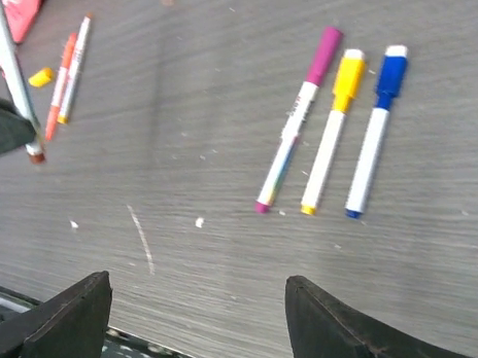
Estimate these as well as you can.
Q: lateral offset of the yellow cap at (350, 68) from the end effector's fingertips. I need it in centimeters.
10.1 centimeters to the right.
Quick check: fingertips to the yellow cap at (350, 68), along the approach axis, how far in centimeters?
17.5 centimeters.
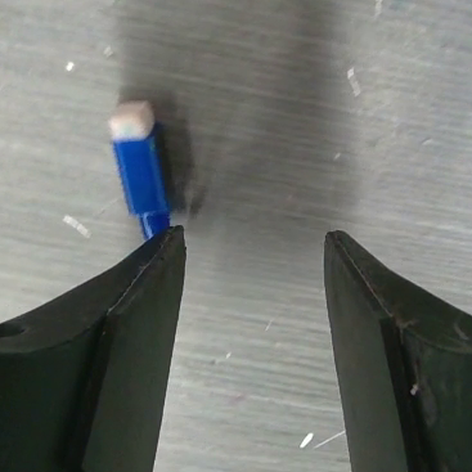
Q: lateral offset of the blue pen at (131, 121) from the end effector's fingertips. I need it in centimeters.
3.2 centimeters to the left.
Quick check: fingertips to the blue pen, along the approach axis, how far in centimeters?
1.6 centimeters.
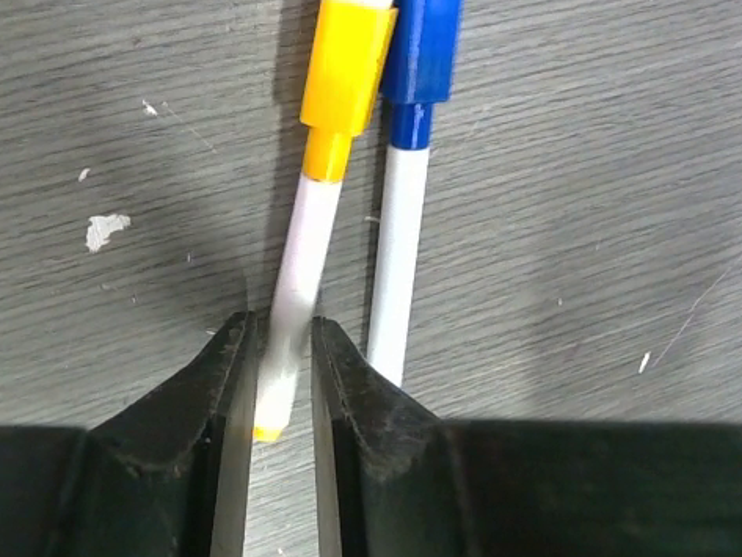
Q: lateral offset of the yellow cap at (353, 33) from the end effector's fingertips. I need it in centimeters.
1.4 centimeters to the right.
Quick check: fingertips to the yellow cap at (353, 33), along the approach axis, how far in centimeters?
2.3 centimeters.
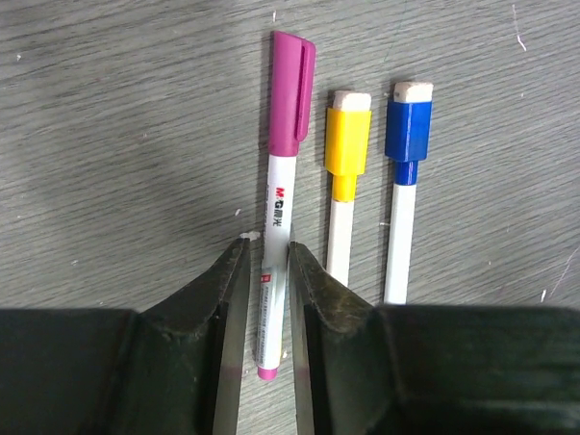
Q: lateral offset of the magenta pen cap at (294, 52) from the end effector's fingertips. I need it in centimeters.
0.9 centimeters to the right.
Quick check: fingertips to the magenta pen cap, along the approach axis, how far in centimeters?
3.5 centimeters.
